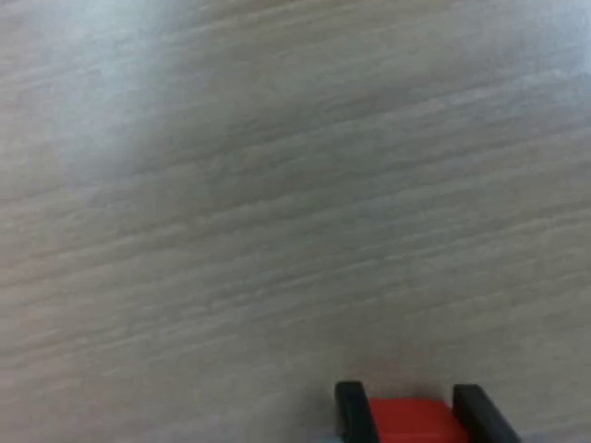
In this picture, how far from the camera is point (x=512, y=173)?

17 cm

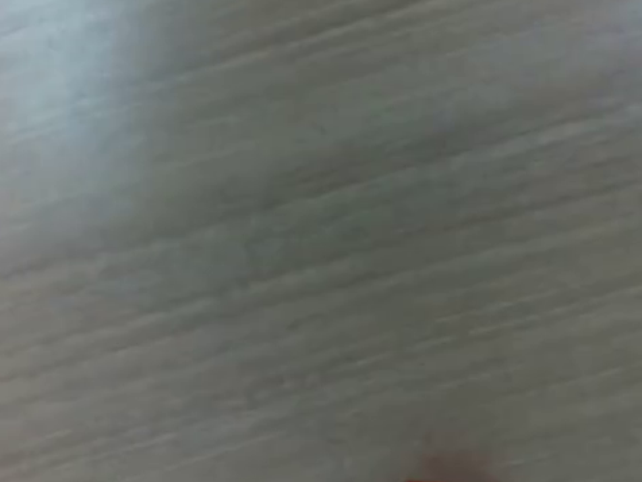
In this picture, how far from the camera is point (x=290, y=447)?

21 cm

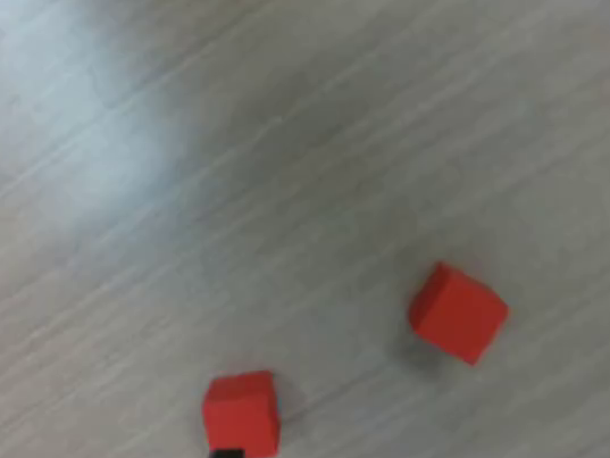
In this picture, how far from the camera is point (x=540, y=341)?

28 cm

